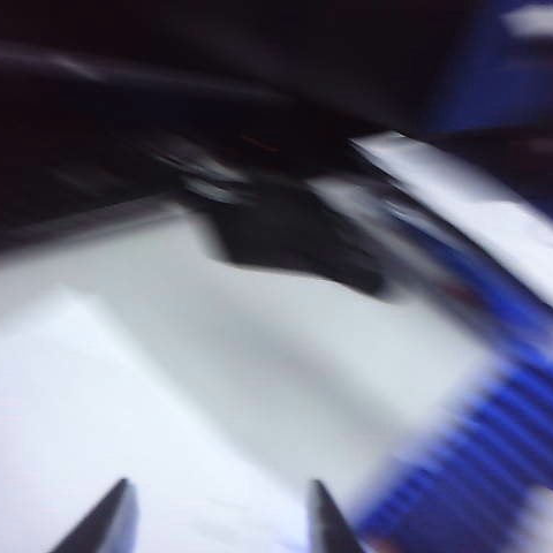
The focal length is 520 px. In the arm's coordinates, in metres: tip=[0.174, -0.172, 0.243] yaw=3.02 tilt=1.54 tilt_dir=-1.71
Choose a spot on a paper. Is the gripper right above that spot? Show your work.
Paper: pixel (21, 427)
Spot straight below the gripper: below the picture
Offset right in the picture ~ -0.086 m
Offset up in the picture ~ 0.180 m
Picture right, in the arm's axes = (cos(yaw), sin(yaw)) = (cos(3.02), sin(3.02)) = (-0.993, 0.121)
Picture up, in the arm's axes = (-sin(yaw), cos(yaw)) = (-0.121, -0.993)
Move = offset right * picture right + offset up * picture up = -0.086 * (-0.993, 0.121) + 0.180 * (-0.121, -0.993) = (0.064, -0.189) m
Goal = tip + move = (0.174, -0.172) + (0.064, -0.189) = (0.238, -0.361) m
Distance to move = sqrt(0.064**2 + (-0.189)**2) = 0.200 m
Lined up (within 0.02 m)? 0.200 >= 0.02, so no
